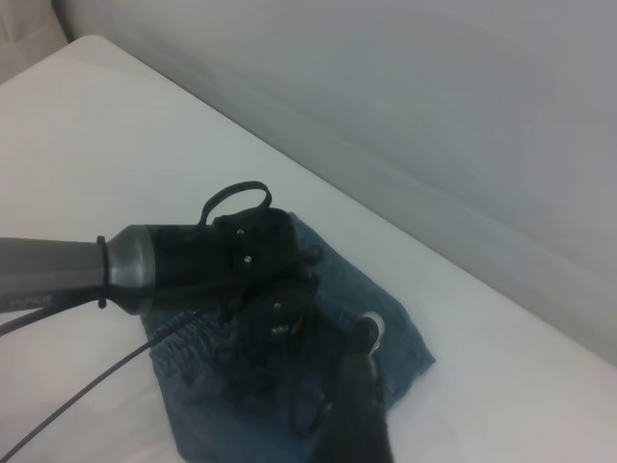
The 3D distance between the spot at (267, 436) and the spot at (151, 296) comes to 251 millimeters.
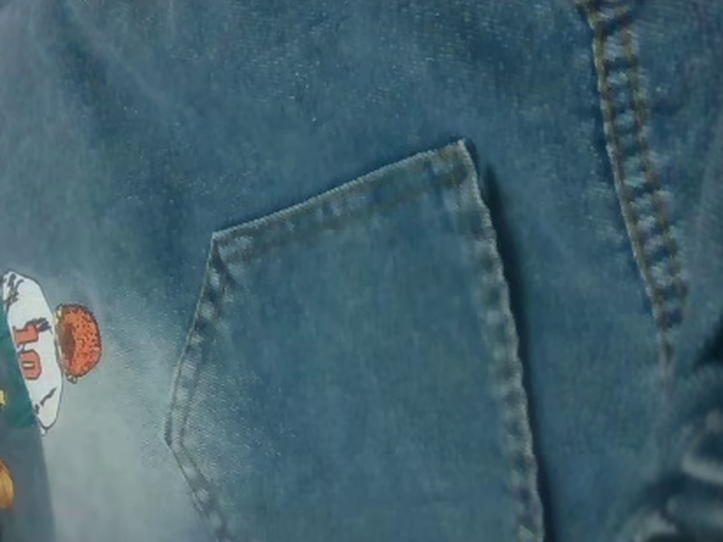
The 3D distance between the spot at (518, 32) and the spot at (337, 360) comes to 90 millimeters.
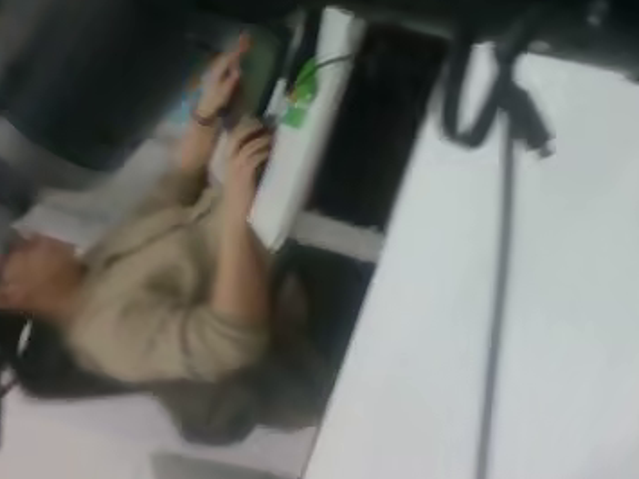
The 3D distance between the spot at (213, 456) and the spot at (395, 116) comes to 1768 millimeters.
